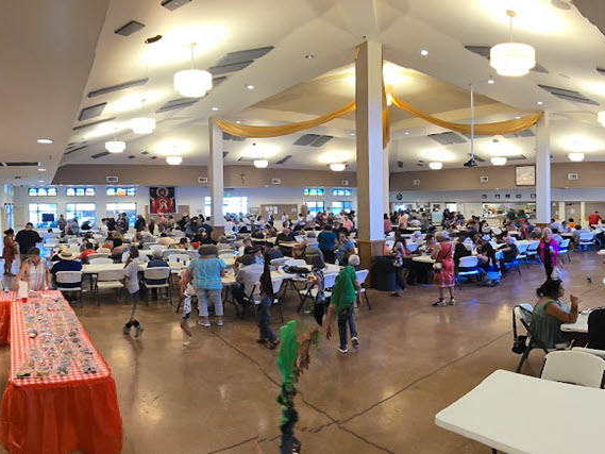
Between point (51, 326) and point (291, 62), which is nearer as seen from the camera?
point (51, 326)

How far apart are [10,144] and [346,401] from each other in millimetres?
5515

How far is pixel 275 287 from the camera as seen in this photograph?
26.1 feet

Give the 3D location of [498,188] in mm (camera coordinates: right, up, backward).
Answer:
(8051, 1580, -21316)

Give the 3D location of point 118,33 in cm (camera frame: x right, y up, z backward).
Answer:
(-178, 194, -590)

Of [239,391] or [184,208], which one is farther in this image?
[184,208]

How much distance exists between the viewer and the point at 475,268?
30.5 ft

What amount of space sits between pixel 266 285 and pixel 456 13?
173 inches

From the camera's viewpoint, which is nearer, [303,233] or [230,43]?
[230,43]

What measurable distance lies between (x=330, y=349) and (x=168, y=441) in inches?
93.3

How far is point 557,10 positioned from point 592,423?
4.46 m

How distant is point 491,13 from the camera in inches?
250

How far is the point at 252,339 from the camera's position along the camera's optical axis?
674 centimetres

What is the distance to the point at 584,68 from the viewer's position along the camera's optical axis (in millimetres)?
7079

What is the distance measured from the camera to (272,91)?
12.7 m

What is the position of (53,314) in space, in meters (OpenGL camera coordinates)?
(-2.24, -0.81, -5.59)

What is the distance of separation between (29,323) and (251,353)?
81.3 inches

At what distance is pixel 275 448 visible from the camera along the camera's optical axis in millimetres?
2853

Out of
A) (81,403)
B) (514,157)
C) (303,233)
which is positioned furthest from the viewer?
(514,157)

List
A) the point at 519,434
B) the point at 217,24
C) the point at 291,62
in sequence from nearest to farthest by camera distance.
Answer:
the point at 519,434
the point at 217,24
the point at 291,62

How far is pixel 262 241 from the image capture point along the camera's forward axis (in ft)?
46.9

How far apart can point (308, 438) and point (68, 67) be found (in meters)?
2.96

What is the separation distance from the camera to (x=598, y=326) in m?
3.69
